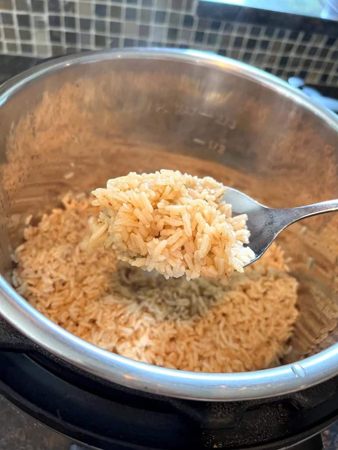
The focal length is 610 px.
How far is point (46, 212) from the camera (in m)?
0.413
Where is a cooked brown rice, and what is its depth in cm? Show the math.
Location: (155, 301)
Opposite edges: (17, 263), (287, 337)
Size in the image = √((287 - 17)² + (337 - 263)²) = 280 px
Actual size ≈ 17.5 cm
Depth = focal length × actual size / size in the image = 610 × 17.5 / 280 = 38.1 cm
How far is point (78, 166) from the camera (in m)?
0.415
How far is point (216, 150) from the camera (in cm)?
41.9
